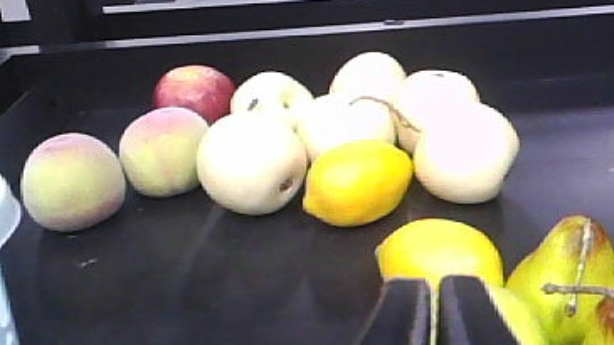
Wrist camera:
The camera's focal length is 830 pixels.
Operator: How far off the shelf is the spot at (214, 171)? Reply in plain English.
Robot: Measured up from the shelf, the spot at (214, 171) is at 48 millimeters.
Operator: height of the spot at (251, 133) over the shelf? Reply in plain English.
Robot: Measured up from the shelf, the spot at (251, 133) is at 69 millimeters.
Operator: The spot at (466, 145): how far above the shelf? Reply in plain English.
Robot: Measured up from the shelf, the spot at (466, 145) is at 57 millimeters.
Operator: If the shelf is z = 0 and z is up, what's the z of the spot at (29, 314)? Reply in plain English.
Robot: Relative to the shelf, the height of the spot at (29, 314) is 0 millimeters.
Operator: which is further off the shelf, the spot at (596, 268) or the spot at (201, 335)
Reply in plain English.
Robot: Of the spot at (596, 268) and the spot at (201, 335), the spot at (596, 268) is higher.
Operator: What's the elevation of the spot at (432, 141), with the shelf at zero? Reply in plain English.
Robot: The spot at (432, 141) is 56 millimeters above the shelf.
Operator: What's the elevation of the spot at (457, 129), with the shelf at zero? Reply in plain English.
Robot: The spot at (457, 129) is 65 millimeters above the shelf.
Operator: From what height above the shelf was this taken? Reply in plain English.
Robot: The lens's height over the shelf is 356 millimeters.
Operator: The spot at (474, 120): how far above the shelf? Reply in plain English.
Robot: Measured up from the shelf, the spot at (474, 120) is at 68 millimeters.
